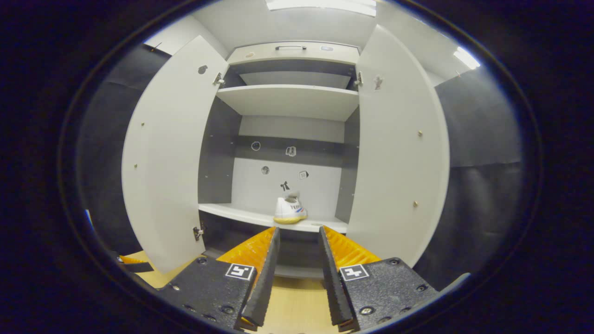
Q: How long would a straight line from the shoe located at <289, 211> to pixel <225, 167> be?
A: Just about 38.9 cm.
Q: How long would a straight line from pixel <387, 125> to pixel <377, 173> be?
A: Just about 10.9 cm.
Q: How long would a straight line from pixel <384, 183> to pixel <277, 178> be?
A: Just about 49.0 cm.
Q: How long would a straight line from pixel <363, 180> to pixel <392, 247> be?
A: Just about 19.5 cm.
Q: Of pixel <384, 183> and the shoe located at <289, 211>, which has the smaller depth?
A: The closer one is pixel <384, 183>.
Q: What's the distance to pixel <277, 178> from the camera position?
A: Its depth is about 65.7 cm.
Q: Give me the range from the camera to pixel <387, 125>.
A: That's 23.0 cm.
